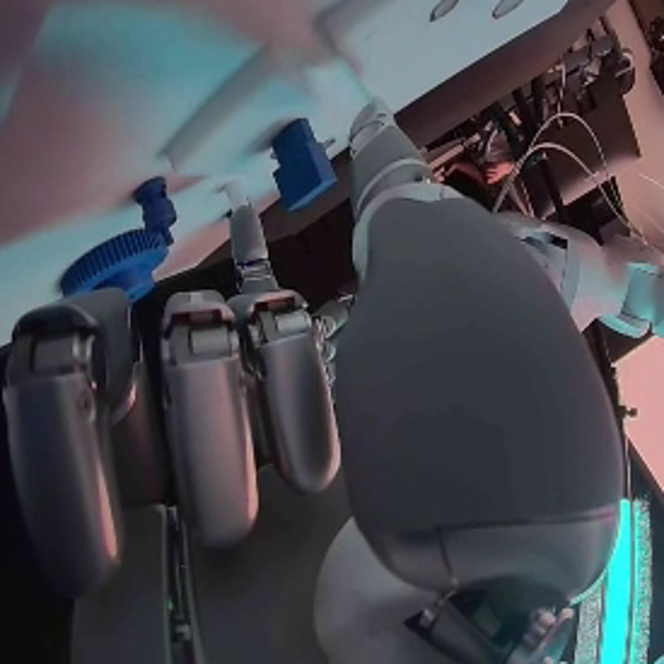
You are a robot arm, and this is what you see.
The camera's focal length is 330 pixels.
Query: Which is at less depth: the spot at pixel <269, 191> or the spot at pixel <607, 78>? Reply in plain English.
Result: I'd say the spot at pixel <269, 191>.
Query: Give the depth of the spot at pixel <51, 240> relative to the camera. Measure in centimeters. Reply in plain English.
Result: I'd say 9.7 centimeters.
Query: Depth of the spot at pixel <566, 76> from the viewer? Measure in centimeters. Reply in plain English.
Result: It's 87.5 centimeters away.
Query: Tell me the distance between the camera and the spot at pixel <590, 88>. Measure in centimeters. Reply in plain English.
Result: Its depth is about 88.4 centimeters.
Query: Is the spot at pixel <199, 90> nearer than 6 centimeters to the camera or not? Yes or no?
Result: no
